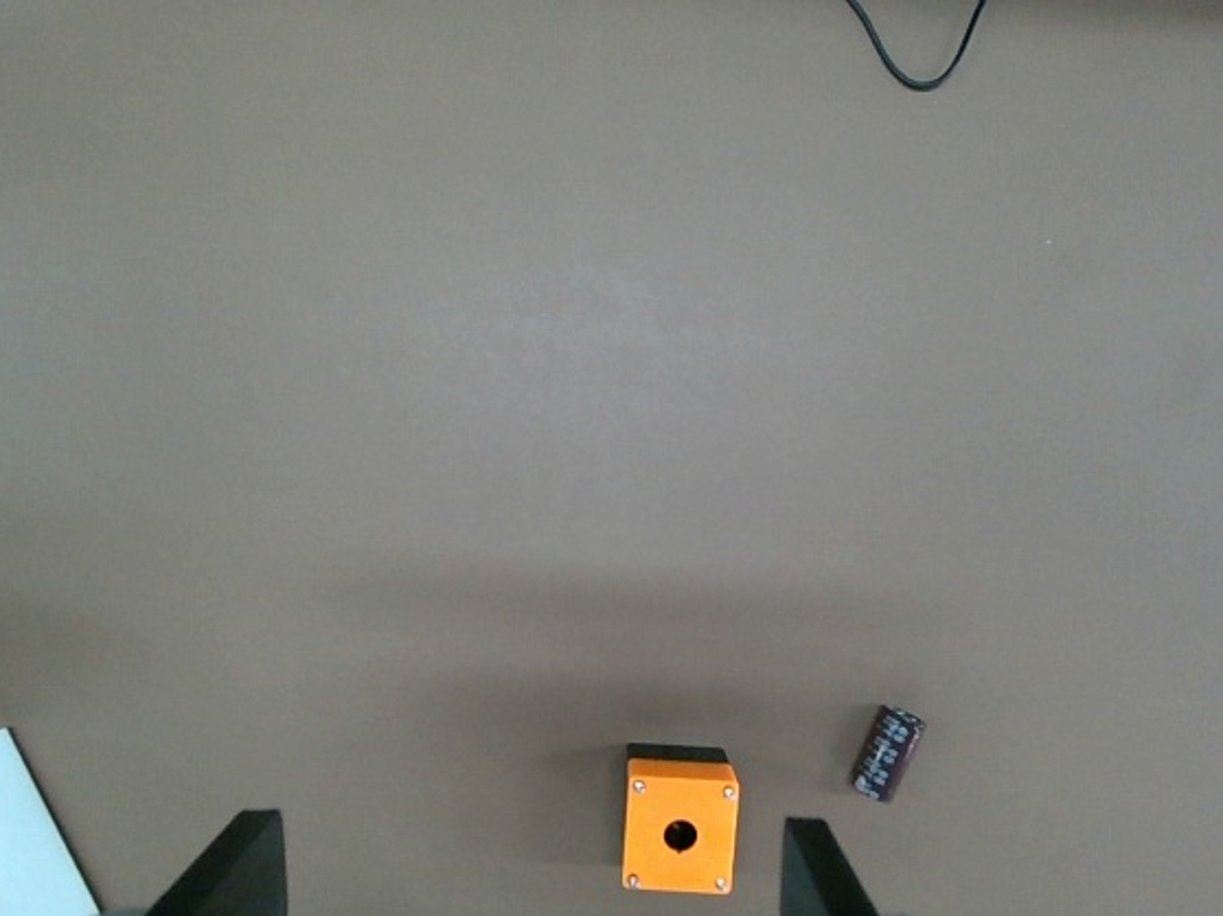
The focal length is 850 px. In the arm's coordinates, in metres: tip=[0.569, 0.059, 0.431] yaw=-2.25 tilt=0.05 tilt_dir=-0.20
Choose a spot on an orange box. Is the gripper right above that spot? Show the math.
Orange box: pixel (682, 787)
Spot straight below the gripper: (589, 567)
Error right in the picture ≈ 0.061 m
Error up in the picture ≈ -0.140 m
Picture right, in the arm's axes = (cos(yaw), sin(yaw)) = (cos(-2.25), sin(-2.25)) = (-0.628, -0.778)
Picture up, in the arm's axes = (-sin(yaw), cos(yaw)) = (0.778, -0.628)
Move = error right × picture right + error up × picture up = 0.061 × (-0.628, -0.778) + (-0.140) × (0.778, -0.628) = (-0.147, 0.040) m
New position = tip + move = (0.569, 0.059) + (-0.147, 0.040) = (0.422, 0.099) m
Length of the move = √((-0.147)² + 0.040²) = 0.152 m
Lined up (within 0.02 m)? 0.152 ≥ 0.02, so no
